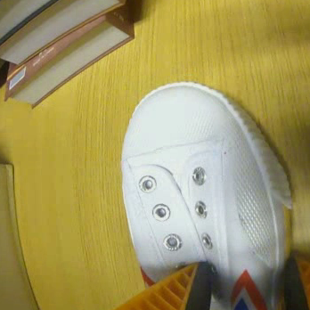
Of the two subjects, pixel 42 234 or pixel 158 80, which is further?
pixel 42 234

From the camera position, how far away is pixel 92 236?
254 millimetres

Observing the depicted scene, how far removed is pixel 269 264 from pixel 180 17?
9.03 inches

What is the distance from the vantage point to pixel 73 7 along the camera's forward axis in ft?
0.71

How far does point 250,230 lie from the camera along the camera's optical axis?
0.13 meters

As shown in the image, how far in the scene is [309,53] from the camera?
15.8 centimetres

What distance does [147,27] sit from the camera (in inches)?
9.95

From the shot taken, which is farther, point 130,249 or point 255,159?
point 130,249

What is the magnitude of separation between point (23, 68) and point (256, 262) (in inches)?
12.57

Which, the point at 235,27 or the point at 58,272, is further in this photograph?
the point at 58,272

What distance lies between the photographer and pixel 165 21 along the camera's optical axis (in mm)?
241

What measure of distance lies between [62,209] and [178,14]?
9.32 inches

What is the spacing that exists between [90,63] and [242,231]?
0.801 feet

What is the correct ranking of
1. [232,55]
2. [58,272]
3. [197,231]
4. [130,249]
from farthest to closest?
1. [58,272]
2. [130,249]
3. [232,55]
4. [197,231]

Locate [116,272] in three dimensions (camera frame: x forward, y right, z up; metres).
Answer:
(0.234, -0.040, -0.114)

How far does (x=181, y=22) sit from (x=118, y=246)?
8.72 inches

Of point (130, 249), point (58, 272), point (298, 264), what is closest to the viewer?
point (298, 264)

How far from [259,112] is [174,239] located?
103 millimetres

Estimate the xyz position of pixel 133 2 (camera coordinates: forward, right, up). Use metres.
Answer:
(0.276, -0.037, 0.184)

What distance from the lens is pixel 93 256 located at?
25.2 centimetres

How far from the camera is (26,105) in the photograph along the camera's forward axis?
0.37 m

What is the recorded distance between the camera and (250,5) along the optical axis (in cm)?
19.1

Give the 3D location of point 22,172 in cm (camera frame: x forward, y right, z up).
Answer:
(34.5, -17.2, -2.4)
